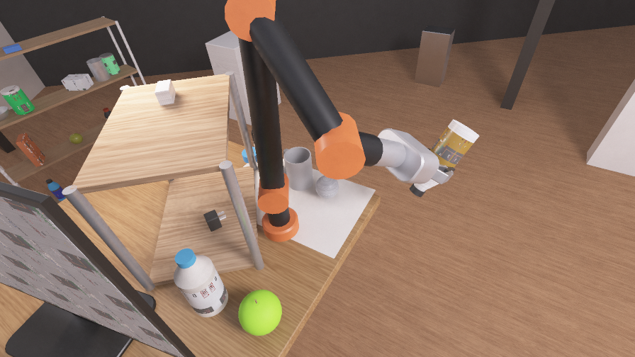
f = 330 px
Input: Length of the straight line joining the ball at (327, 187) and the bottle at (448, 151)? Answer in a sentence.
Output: The segment joining the ball at (327, 187) and the bottle at (448, 151) has a length of 11.2 inches.
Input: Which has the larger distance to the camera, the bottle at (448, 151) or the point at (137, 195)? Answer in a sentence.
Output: As for the bottle at (448, 151) and the point at (137, 195), the farther away is the point at (137, 195).
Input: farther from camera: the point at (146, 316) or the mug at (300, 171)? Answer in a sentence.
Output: Of the point at (146, 316) and the mug at (300, 171), the one with the larger depth is the mug at (300, 171).
